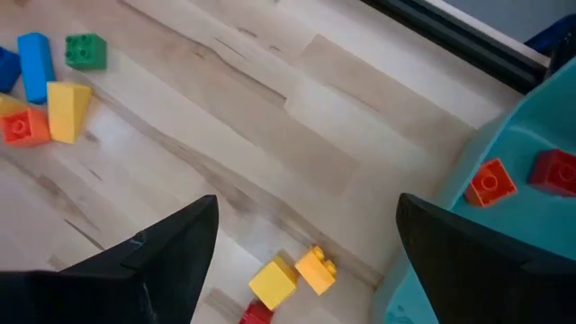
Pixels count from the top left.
1. To tow the red cube at 553,175 over to the yellow block at 68,94, which way should the robot drag it, left or right?
a: left b: right
a
2. Which way should the gripper drift, left or right, to bump into the red cube at 553,175?
a: left b: right
b
3. If you read the image row by row starting at the bottom edge, which of the red cube at 553,175 or the yellow block at 68,94 comes up first?
a: the yellow block b: the red cube
b
4. Suppose the lens faces north horizontally: is the orange block at 27,133 more to the west or east of the image centre?
a: west b: east
a
